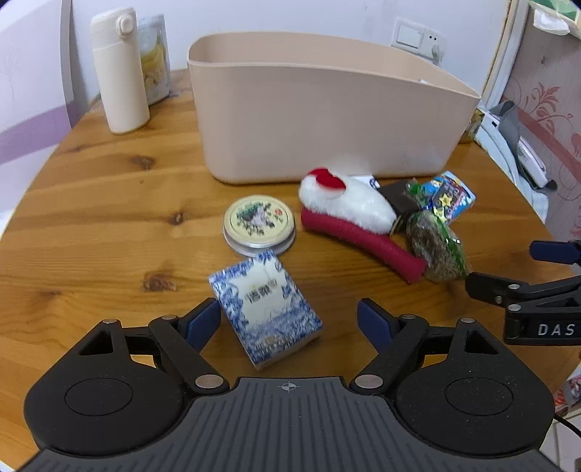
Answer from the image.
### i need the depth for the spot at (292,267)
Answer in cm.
19.7cm.

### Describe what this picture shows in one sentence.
A black gripper reaches over a wooden table holding a large pale bin, a white cylindrical container, a round lidded container, a patterned rectangular item and a cluster of small objects that includes something white and red, with another black device at the right edge.

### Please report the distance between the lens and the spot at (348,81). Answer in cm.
16.6cm.

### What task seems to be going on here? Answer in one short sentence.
The gripper seems to be about to pick up a small patterned item from a wooden table.

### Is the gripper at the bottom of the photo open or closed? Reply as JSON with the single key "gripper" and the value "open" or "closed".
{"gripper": "open"}

